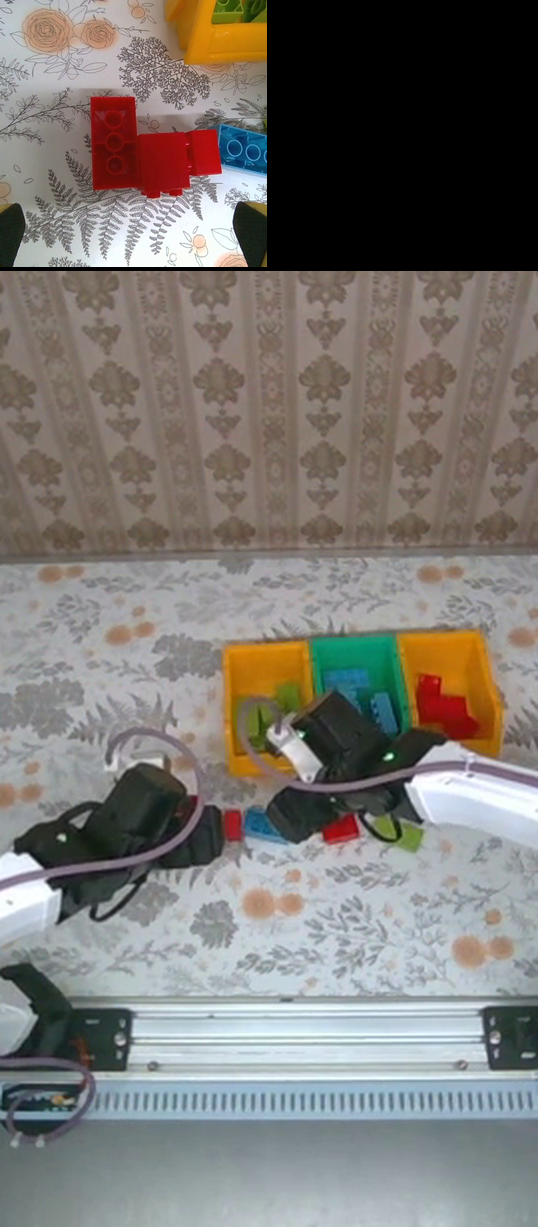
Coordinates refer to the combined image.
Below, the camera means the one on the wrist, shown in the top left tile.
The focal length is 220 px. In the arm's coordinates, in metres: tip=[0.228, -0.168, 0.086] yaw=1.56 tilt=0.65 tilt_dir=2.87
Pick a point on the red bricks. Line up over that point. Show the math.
Red bricks: at (139, 150)
Spot straight below the gripper: (109, 195)
Gap right in the image ≈ 0.017 m
Gap up in the image ≈ 0.032 m
Image right, in the arm's axes = (cos(yaw), sin(yaw)) = (cos(1.56), sin(1.56)) = (0.011, 1.000)
Image up, in the arm's axes = (-sin(yaw), cos(yaw)) = (-1.000, 0.011)
Move = gap right × image right + gap up × image up = 0.017 × (0.011, 1.000) + 0.032 × (-1.000, 0.011) = (-0.032, 0.017) m
Target = tip + move = (0.228, -0.168) + (-0.032, 0.017) = (0.196, -0.151) m
Distance to move = √((-0.032)² + 0.017²) = 0.036 m
Lined up already (within 0.02 m)? 0.036 ≥ 0.02, so no
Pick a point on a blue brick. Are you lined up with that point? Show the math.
Blue brick: at (255, 152)
Spot straight below the gripper: (109, 195)
Gap right in the image ≈ 0.113 m
Gap up in the image ≈ 0.031 m
Image right, in the arm's axes = (cos(yaw), sin(yaw)) = (cos(1.56), sin(1.56)) = (0.011, 1.000)
Image up, in the arm's axes = (-sin(yaw), cos(yaw)) = (-1.000, 0.011)
Move = gap right × image right + gap up × image up = 0.113 × (0.011, 1.000) + 0.031 × (-1.000, 0.011) = (-0.030, 0.113) m
Target = tip + move = (0.228, -0.168) + (-0.030, 0.113) = (0.198, -0.055) m
Distance to move = √((-0.030)² + 0.113²) = 0.117 m
Lined up (within 0.02 m)? 0.117 ≥ 0.02, so no
